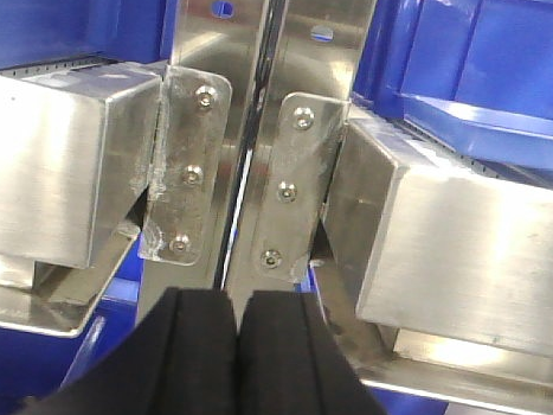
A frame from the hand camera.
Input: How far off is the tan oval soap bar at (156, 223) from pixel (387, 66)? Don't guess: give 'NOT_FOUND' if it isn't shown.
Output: NOT_FOUND
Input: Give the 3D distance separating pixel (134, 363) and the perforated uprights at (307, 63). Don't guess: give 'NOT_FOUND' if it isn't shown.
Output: Approx. 26.5 cm
